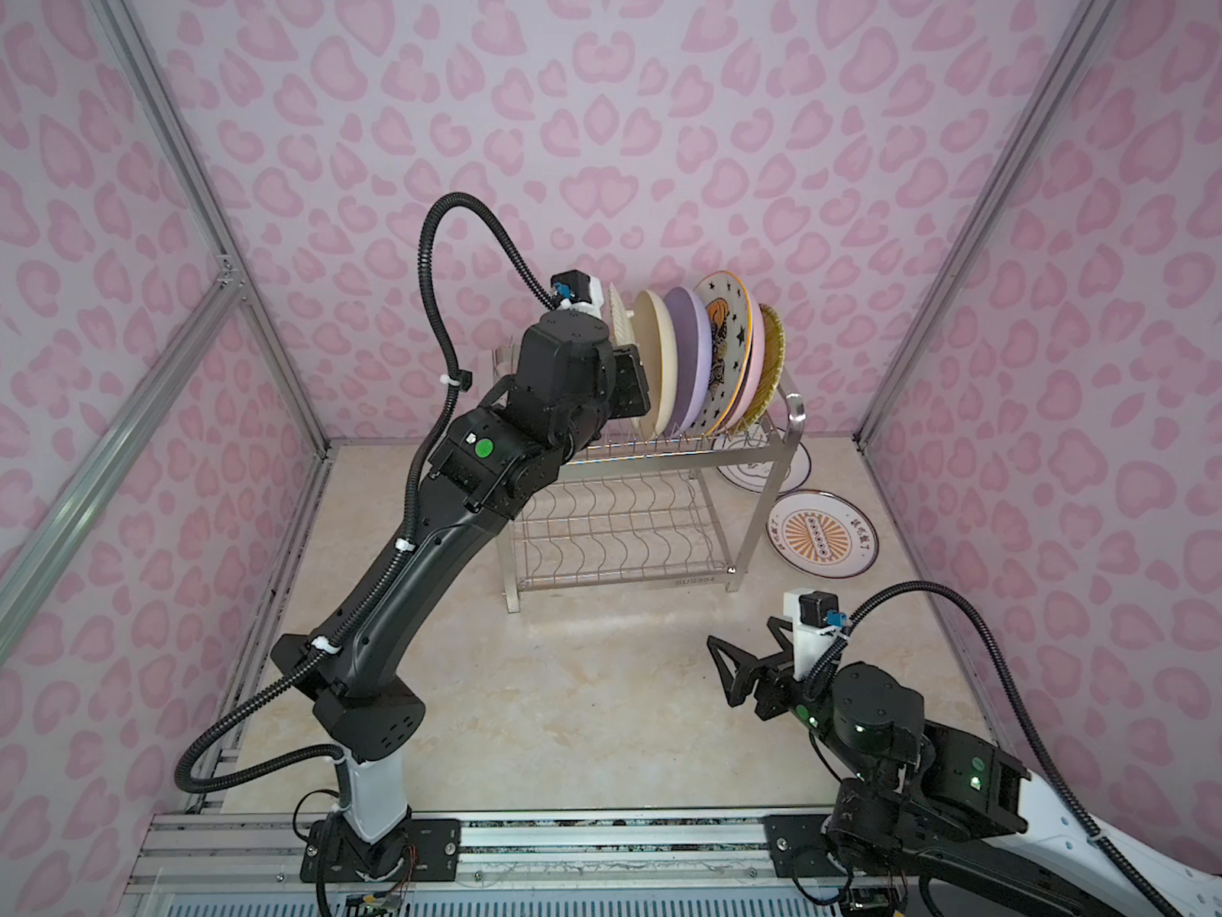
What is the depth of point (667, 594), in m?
0.99
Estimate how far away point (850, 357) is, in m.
1.11
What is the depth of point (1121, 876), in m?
0.46
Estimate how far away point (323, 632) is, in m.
0.44
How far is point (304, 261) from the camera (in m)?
0.96
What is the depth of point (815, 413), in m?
1.22
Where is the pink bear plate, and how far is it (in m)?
(758, 367), 0.677 m
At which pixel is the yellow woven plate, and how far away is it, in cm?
(779, 336), 70.1 cm
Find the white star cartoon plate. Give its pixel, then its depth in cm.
(726, 292), 72.9 cm
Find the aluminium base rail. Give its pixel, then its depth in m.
(542, 862), 0.742 m
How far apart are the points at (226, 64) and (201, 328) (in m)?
0.34
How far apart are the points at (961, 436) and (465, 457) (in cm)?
94.2
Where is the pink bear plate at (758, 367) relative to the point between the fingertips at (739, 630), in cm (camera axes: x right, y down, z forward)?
1.3, -31.9, -2.7
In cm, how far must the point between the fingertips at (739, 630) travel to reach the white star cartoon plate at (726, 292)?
42.6
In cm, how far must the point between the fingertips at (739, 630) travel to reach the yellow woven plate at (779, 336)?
36.5
